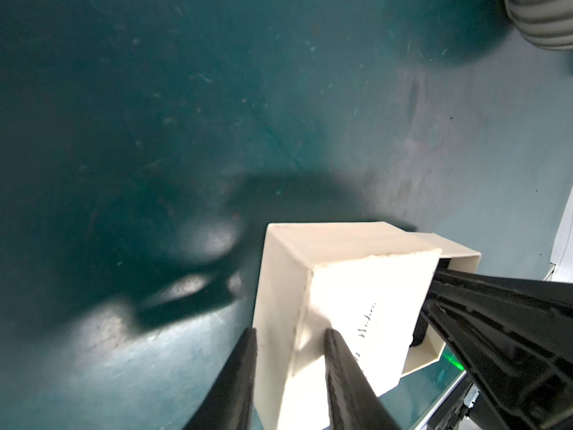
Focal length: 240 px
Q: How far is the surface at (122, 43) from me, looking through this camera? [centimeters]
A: Somewhere near 6.3 centimeters.
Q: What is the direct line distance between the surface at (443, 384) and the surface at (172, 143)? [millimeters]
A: 397 millimeters or so.
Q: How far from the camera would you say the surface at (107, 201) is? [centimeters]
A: Looks like 7.2 centimeters.
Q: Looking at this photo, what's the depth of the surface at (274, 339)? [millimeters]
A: Around 93 millimeters.
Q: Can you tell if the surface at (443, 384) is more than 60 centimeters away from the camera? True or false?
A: False
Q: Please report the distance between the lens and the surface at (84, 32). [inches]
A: 2.3 inches.
